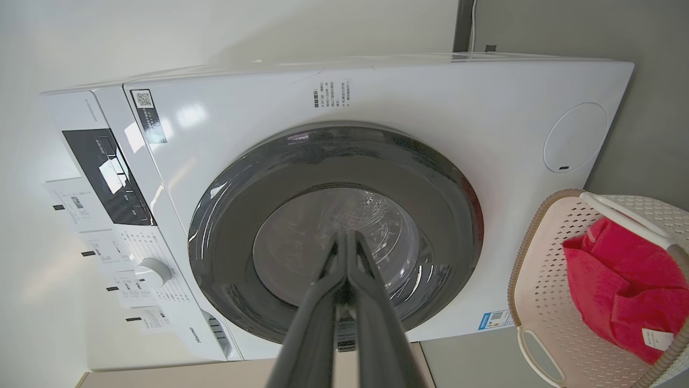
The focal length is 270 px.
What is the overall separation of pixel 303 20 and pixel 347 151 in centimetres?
69.8

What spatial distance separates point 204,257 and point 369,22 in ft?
2.789

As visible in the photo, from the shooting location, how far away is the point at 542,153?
45.2cm

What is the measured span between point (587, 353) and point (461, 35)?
3.117 feet

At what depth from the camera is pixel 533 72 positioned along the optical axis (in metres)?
0.390

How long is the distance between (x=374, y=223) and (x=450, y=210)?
13.6cm

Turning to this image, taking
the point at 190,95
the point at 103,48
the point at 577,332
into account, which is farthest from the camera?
the point at 103,48

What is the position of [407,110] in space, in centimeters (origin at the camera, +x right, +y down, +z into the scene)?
(9.4, -15.2, 39.2)

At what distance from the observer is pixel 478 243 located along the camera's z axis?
0.470 metres

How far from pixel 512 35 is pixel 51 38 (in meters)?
1.327

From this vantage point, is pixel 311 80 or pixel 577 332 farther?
pixel 577 332

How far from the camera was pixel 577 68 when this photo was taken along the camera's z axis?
1.290 feet

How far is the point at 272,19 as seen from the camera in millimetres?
813

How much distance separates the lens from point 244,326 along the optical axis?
21.53 inches

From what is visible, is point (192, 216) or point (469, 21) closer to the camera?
point (192, 216)

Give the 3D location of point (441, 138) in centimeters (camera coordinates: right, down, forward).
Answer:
(15.4, -11.9, 41.9)

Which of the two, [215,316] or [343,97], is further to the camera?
[215,316]

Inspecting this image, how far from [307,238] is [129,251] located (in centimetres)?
32.5

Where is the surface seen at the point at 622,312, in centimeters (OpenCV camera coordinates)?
(41.2, 14.6, 37.3)

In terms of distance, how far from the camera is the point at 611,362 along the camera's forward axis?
43.3cm

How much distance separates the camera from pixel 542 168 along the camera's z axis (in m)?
0.465

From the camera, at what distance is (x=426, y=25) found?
0.859 m

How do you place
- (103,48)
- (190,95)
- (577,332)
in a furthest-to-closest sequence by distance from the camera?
1. (103,48)
2. (577,332)
3. (190,95)
